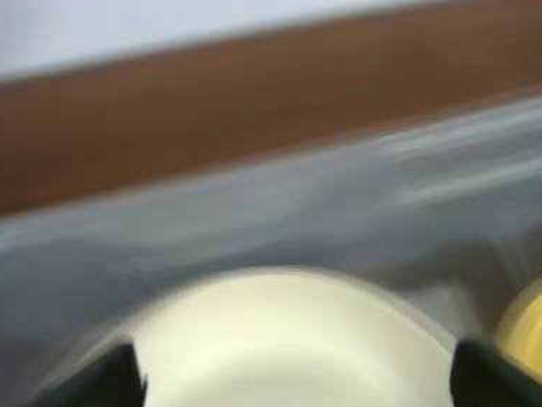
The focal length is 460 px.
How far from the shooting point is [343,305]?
203mm

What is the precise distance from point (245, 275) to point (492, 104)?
22.3 centimetres

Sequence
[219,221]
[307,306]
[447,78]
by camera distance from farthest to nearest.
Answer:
[447,78], [307,306], [219,221]

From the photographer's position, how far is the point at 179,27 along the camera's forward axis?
33.1 cm

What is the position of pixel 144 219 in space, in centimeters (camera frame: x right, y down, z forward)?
(-4.3, 0.6, 16.2)

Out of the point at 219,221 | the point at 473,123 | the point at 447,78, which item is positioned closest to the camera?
the point at 473,123

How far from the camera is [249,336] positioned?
219 mm

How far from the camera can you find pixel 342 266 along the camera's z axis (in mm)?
268

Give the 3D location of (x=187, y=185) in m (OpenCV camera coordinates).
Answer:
(-0.027, -0.006, 0.152)

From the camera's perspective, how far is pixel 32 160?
31.3cm

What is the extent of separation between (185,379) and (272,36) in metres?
0.242

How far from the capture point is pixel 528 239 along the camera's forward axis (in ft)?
0.892

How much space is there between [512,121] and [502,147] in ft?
0.063

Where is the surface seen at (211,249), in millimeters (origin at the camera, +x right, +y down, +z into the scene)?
(-25, 20, 201)

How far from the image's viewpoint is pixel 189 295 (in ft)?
0.649

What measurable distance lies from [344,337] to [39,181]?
220 millimetres

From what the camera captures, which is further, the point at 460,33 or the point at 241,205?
the point at 460,33

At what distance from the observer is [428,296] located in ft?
0.859

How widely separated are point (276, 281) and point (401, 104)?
6.94 inches

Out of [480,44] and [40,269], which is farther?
[480,44]

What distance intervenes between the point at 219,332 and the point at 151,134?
0.513ft

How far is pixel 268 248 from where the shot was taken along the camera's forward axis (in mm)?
216
